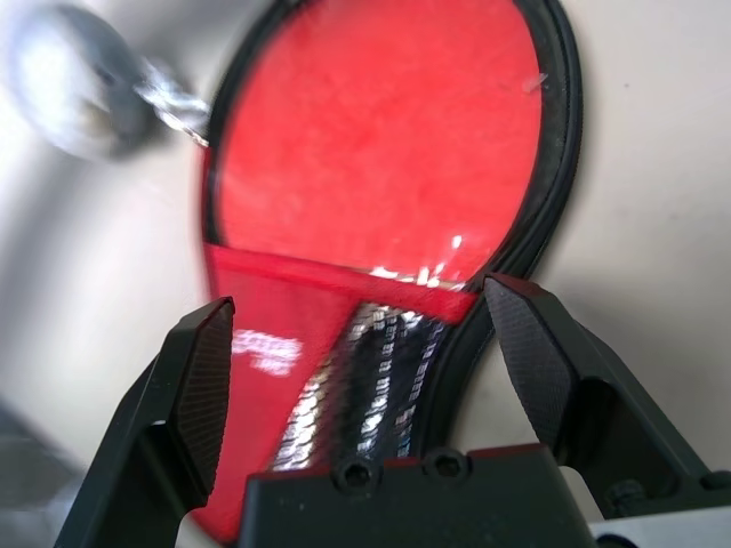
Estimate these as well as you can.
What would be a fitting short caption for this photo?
Gripper above a red and black case
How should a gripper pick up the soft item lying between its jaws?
Close the jaws gently on its sides so it isn't crushed.
Compute the depth of the surface at (150, 219) in camera coordinates. Measure in centimetres.
27.7
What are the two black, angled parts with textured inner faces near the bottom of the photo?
The gripper's jaws
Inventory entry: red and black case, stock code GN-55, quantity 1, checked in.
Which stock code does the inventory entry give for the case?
GN-55
How do the case seen at (377, 171) and the surface at (556, 134) compare, which is closer to the camera?
surface at (556, 134)
i need the depth for the surface at (133, 287)
Measure in centimetres.
27.4
In terms of distance from the camera, by what margin does the surface at (300, 163) exceed the surface at (629, 299) in centimetres?
5.9
